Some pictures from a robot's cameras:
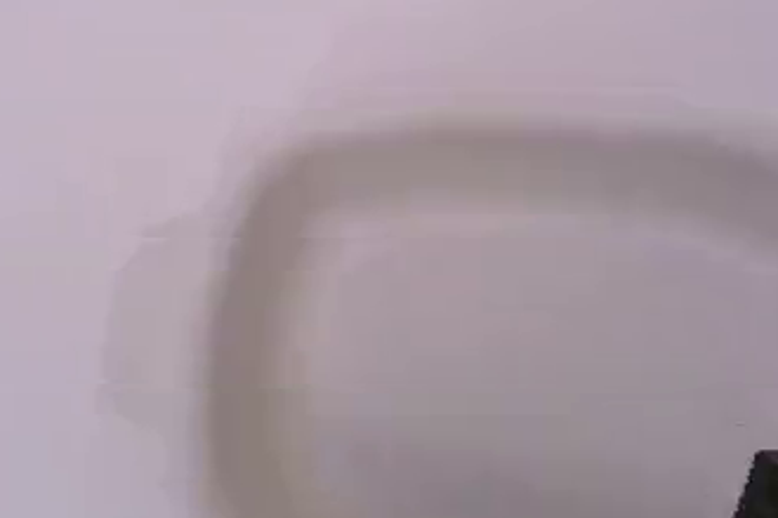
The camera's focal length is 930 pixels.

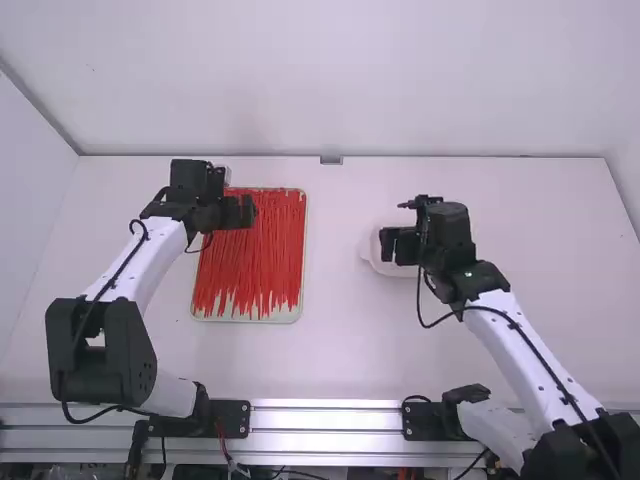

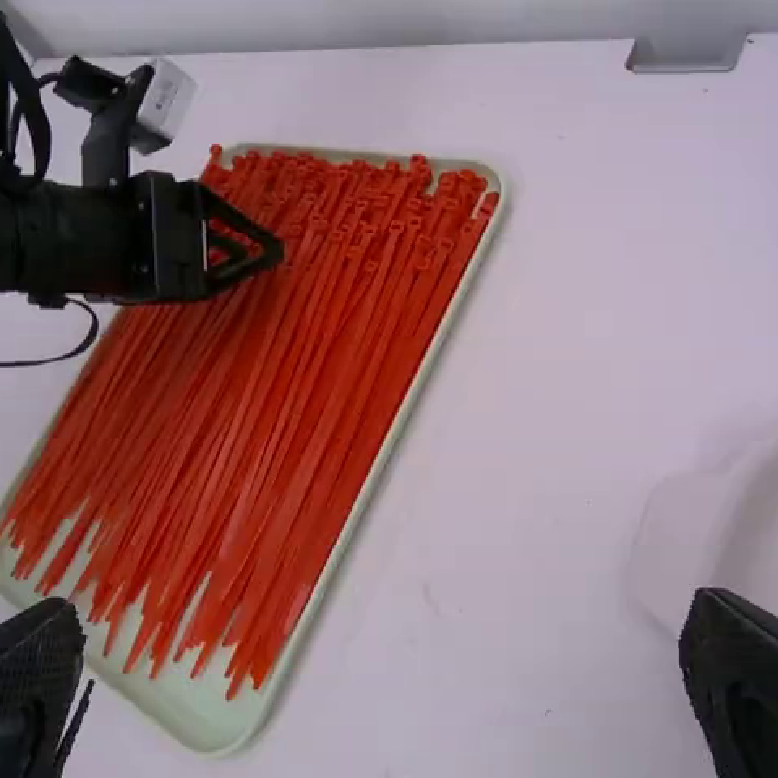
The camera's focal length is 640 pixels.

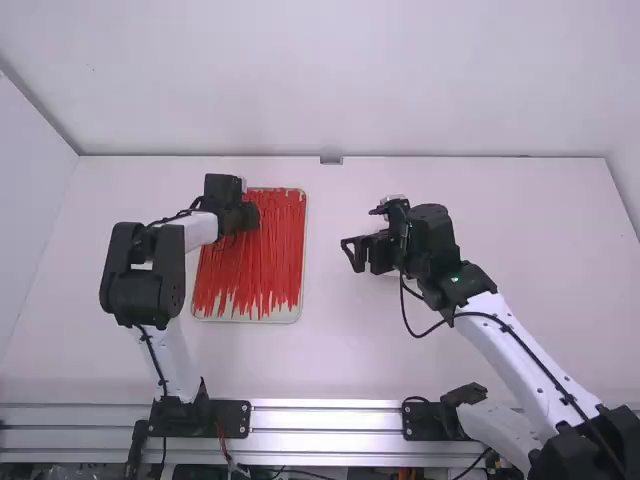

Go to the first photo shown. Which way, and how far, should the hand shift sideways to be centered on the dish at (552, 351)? right: 7.6 centimeters
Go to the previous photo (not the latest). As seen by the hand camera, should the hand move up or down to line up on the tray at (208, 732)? down
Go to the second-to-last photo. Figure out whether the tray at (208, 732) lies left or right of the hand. left
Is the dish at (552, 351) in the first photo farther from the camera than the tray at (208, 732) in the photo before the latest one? no
